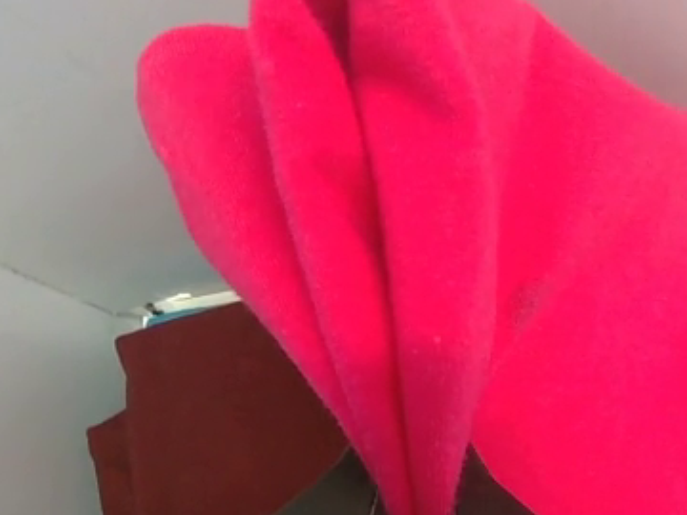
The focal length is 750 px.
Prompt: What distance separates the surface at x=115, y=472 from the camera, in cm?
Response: 30.8 cm

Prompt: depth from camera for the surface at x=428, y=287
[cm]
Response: 10.4 cm

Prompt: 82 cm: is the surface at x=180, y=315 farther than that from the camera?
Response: no

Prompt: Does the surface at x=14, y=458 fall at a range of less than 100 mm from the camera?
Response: no

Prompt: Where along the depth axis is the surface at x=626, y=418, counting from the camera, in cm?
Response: 18.1 cm

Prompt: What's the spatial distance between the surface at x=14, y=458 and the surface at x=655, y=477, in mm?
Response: 225 mm

